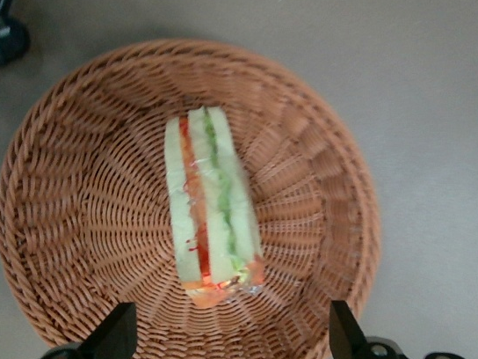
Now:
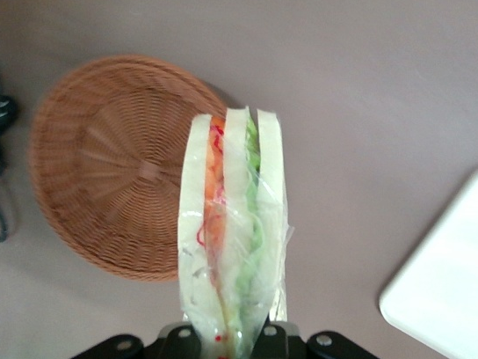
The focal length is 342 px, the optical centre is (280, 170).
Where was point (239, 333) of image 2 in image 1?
moved
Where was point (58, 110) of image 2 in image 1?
[105, 87]
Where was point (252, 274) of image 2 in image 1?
moved
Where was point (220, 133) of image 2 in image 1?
moved
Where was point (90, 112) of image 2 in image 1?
[148, 106]
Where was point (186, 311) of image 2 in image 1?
moved
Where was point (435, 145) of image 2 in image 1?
out of view
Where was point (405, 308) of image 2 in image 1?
out of view
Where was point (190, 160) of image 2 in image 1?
moved
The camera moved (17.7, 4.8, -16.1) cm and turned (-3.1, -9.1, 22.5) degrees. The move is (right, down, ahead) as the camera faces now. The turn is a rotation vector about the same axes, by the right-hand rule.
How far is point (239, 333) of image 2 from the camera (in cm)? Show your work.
Same point in image 1: it moved, so can't triangulate
Depth by eye ~ 11.2 cm
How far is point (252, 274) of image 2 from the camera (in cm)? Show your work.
Same point in image 1: it moved, so can't triangulate
Depth by eye ~ 12.1 cm
